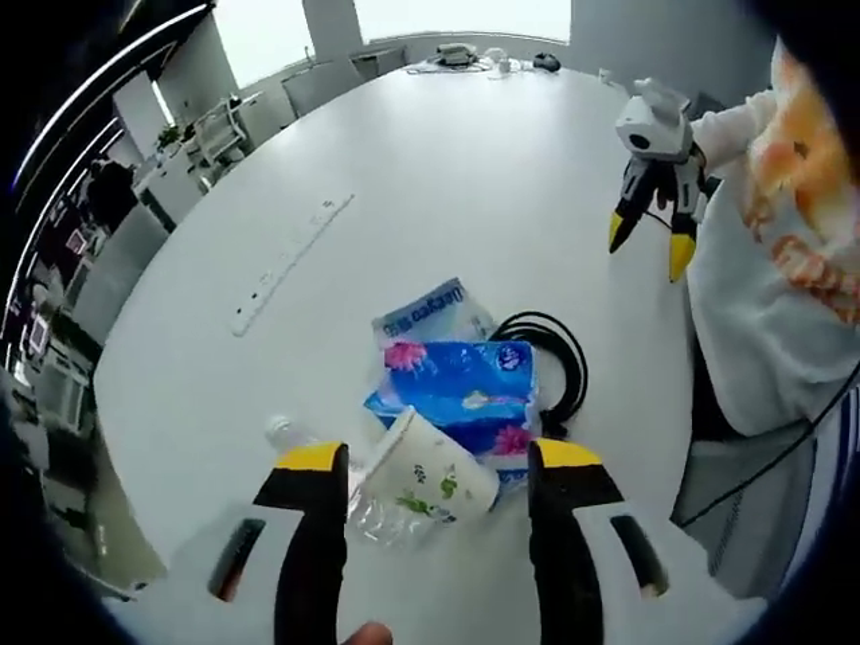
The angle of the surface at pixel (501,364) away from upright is 70°.
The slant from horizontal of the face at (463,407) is 26°.
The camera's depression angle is 61°.
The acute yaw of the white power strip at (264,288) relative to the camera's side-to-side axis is 61°.
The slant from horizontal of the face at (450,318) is 18°.
